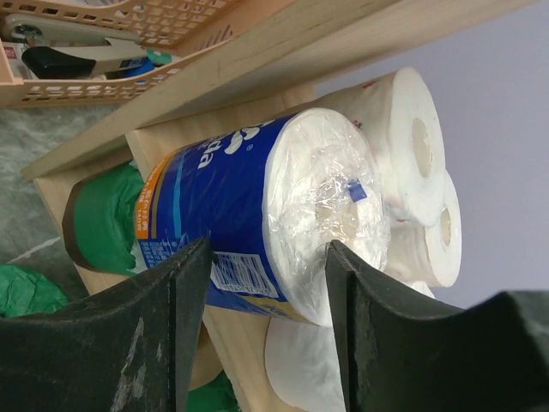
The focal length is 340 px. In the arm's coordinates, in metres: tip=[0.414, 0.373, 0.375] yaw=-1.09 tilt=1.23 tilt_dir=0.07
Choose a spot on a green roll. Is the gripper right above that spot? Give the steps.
Green roll: pixel (103, 223)
Going straight down, the gripper lands at: (274, 241)
Error right in the picture: about 0.001 m
Error up in the picture: about 0.021 m
Picture right, in the arm's axes = (cos(yaw), sin(yaw)) = (cos(-1.09), sin(-1.09)) = (0.462, -0.887)
Picture up, in the arm's axes = (-sin(yaw), cos(yaw)) = (0.887, 0.462)
Move = error right * picture right + error up * picture up = 0.001 * (0.462, -0.887) + 0.021 * (0.887, 0.462) = (0.019, 0.009) m
New position = tip + move = (0.414, 0.373) + (0.019, 0.009) = (0.433, 0.382) m
Length of the move = sqrt(0.019^2 + 0.009^2) = 0.021 m
Lined up (within 0.02 m)? 0.021 >= 0.02, so no
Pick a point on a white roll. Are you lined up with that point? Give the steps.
White roll: pixel (300, 369)
Going straight down, the gripper lands at: (274, 241)
Error right in the picture: about 0.088 m
Error up in the picture: about -0.084 m
Picture right, in the arm's axes = (cos(yaw), sin(yaw)) = (cos(-1.09), sin(-1.09)) = (0.462, -0.887)
Picture up, in the arm's axes = (-sin(yaw), cos(yaw)) = (0.887, 0.462)
Move = error right * picture right + error up * picture up = 0.088 * (0.462, -0.887) + (-0.084) * (0.887, 0.462) = (-0.034, -0.117) m
New position = tip + move = (0.414, 0.373) + (-0.034, -0.117) = (0.380, 0.256) m
Length of the move = sqrt((-0.034)^2 + (-0.117)^2) = 0.122 m
Lined up (within 0.02 m)? 0.122 >= 0.02, so no
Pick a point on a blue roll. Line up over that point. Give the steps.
Blue roll: pixel (249, 206)
Going straight down, the gripper lands at: (274, 241)
Error right in the picture: about -0.020 m
Error up in the picture: about 0.014 m
Picture right, in the arm's axes = (cos(yaw), sin(yaw)) = (cos(-1.09), sin(-1.09)) = (0.462, -0.887)
Picture up, in the arm's axes = (-sin(yaw), cos(yaw)) = (0.887, 0.462)
Move = error right * picture right + error up * picture up = -0.020 * (0.462, -0.887) + 0.014 * (0.887, 0.462) = (0.003, 0.024) m
New position = tip + move = (0.414, 0.373) + (0.003, 0.024) = (0.417, 0.397) m
Length of the move = sqrt(0.003^2 + 0.024^2) = 0.024 m
Lined up to begin with (within 0.02 m)? 0.024 >= 0.02, so no
